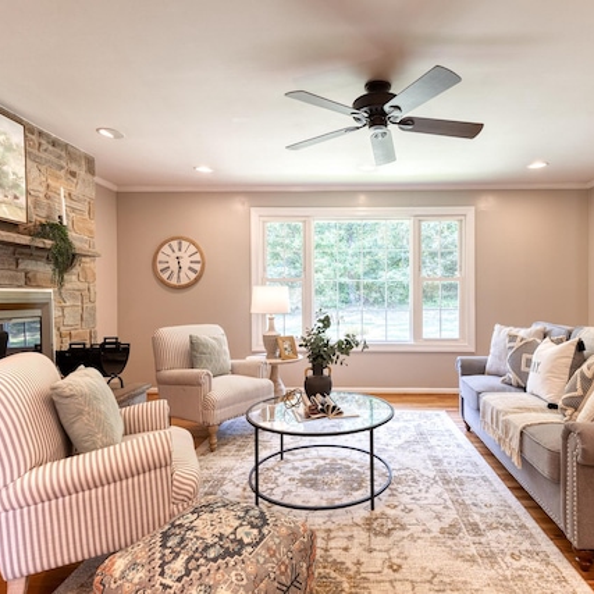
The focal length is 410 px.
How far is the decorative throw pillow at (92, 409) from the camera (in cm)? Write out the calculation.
Opposite edges: (77, 367), (109, 446)
Actual span ~ 34.2 cm
Span in pixels = sqrt((109 - 77)**2 + (446 - 367)**2) = 85 px
Distance from the camera = focal length * actual span / span in pixels = 410 * 34.2 / 85 = 165.0 cm
